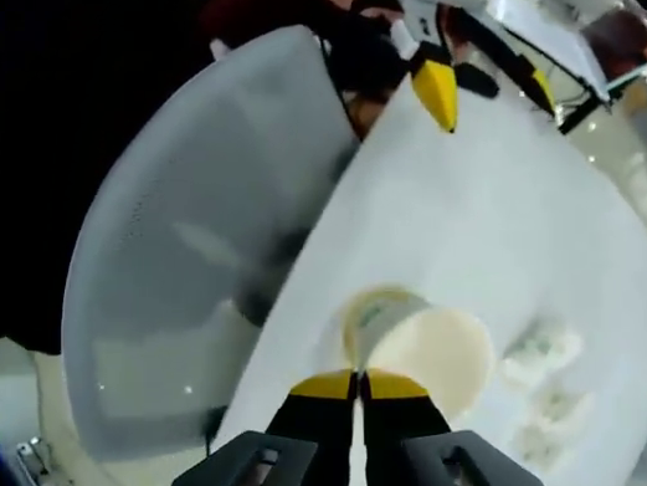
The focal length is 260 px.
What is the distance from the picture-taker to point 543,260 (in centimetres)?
26.9

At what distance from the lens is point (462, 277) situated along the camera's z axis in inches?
10.47

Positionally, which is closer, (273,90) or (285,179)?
(273,90)

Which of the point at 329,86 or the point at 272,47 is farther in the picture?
the point at 329,86

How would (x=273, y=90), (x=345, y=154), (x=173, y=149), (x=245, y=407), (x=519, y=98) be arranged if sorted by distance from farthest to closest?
(x=519, y=98), (x=345, y=154), (x=245, y=407), (x=273, y=90), (x=173, y=149)

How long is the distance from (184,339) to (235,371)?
0.261 feet

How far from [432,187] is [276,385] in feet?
0.94

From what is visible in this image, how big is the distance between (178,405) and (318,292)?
19.8 cm

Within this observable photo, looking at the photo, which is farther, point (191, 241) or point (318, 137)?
point (318, 137)

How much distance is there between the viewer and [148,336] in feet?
0.60

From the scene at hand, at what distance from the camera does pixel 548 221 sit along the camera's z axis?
0.28m

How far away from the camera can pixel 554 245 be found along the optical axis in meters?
0.28

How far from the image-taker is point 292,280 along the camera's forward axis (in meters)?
0.27

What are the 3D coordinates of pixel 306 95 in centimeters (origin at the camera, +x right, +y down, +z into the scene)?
(-2.0, -14.2, 22.6)

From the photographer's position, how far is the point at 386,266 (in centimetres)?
27.1

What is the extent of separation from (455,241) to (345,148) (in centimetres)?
17.3

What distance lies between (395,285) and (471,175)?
0.18 m

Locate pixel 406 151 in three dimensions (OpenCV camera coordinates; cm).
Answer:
(10.3, -11.8, 31.0)

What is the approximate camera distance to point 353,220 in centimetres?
28.5

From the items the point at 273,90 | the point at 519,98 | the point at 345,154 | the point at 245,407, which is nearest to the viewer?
the point at 273,90

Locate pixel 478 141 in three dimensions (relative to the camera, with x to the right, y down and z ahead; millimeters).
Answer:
(222, -154, 318)

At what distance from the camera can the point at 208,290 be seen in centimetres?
23.9

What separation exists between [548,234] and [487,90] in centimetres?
27.0
